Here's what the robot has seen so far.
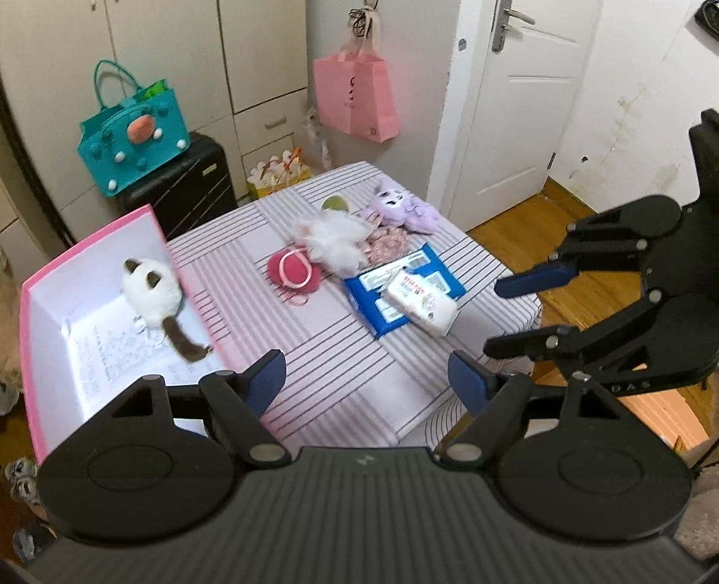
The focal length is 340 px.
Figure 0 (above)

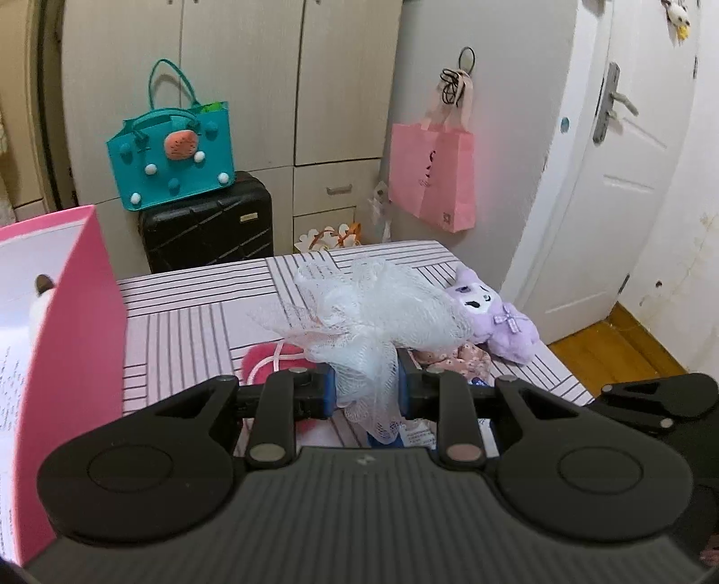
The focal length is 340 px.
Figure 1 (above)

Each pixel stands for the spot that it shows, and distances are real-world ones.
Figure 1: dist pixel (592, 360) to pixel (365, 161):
121.0 centimetres
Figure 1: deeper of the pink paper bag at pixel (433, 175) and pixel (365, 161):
Pixel (365, 161)
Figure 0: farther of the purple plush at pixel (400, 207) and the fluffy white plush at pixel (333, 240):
The purple plush
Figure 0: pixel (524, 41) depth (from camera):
75.0 centimetres
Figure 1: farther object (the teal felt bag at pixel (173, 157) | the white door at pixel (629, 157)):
The white door
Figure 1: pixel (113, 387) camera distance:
17.3 centimetres
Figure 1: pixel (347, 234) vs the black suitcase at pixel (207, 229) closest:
The black suitcase at pixel (207, 229)
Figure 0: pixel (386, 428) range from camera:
29.2 centimetres
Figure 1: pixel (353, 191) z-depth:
118.0 centimetres
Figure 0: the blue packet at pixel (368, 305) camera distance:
36.1 centimetres
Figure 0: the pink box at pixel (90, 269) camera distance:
30.2 centimetres
